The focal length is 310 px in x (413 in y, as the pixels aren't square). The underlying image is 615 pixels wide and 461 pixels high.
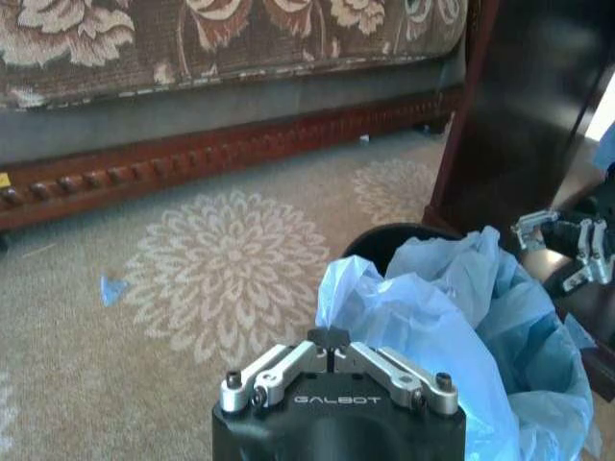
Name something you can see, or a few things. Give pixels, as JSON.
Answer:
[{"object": "trash bin", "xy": [394, 240]}]

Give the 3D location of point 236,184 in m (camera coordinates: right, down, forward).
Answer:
(-0.220, -0.107, 0.912)

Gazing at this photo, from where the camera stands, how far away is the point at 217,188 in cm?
88.8

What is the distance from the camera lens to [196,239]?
73.4 cm

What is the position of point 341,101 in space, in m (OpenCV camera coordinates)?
(0.089, -0.305, 0.963)

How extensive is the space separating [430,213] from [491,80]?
262mm

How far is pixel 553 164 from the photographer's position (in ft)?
1.970

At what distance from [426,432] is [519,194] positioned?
669 millimetres

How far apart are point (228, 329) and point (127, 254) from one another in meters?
0.281

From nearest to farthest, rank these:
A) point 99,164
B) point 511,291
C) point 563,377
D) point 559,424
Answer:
point 559,424
point 563,377
point 511,291
point 99,164

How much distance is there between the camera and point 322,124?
93.1cm

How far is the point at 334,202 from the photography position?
921 mm

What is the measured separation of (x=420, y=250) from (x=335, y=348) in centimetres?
16.7

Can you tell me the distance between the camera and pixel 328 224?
842mm

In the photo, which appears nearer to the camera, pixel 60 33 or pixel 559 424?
pixel 559 424

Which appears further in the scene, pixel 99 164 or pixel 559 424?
pixel 99 164

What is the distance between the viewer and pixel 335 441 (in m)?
0.115

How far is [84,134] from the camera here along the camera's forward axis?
585 millimetres
